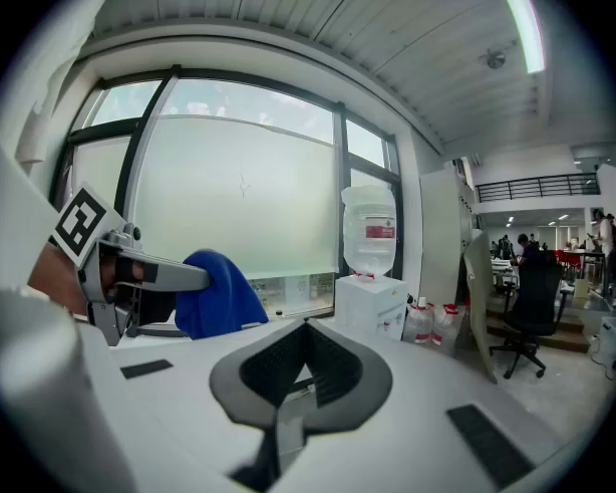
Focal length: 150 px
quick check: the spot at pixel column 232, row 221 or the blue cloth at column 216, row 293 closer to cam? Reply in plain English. Between the spot at pixel column 232, row 221 and the blue cloth at column 216, row 293, the lens is nearest to the blue cloth at column 216, row 293.
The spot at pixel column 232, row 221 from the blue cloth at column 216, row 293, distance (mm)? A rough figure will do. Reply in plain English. The direct distance between the spot at pixel column 232, row 221 and the blue cloth at column 216, row 293 works out to 956 mm.
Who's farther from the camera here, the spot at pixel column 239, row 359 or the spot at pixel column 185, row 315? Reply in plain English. Of the spot at pixel column 239, row 359 and the spot at pixel column 185, row 315, the one with the larger depth is the spot at pixel column 185, row 315.
